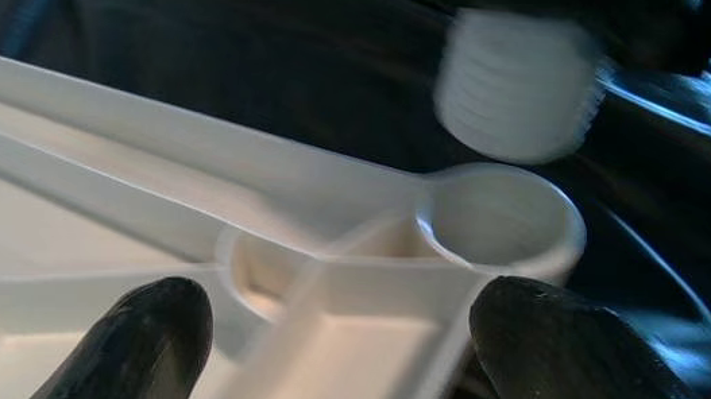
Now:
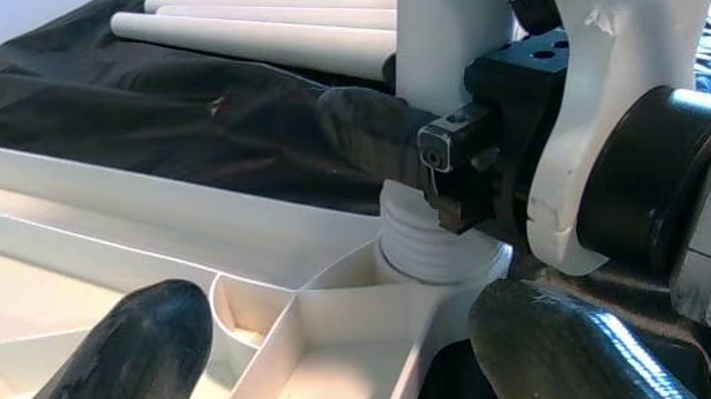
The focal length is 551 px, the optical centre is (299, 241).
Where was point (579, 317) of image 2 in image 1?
on the gripper
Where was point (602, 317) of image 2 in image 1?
on the gripper
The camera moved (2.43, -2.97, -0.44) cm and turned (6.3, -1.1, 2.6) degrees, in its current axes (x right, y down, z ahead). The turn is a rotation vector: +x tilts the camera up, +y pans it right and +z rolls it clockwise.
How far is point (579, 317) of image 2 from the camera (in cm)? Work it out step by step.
Same point in image 1: it moves with the camera, so can't triangulate
Depth ≈ 7.7 cm
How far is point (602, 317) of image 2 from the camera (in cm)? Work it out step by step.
Same point in image 1: it moves with the camera, so can't triangulate
Depth ≈ 7.7 cm
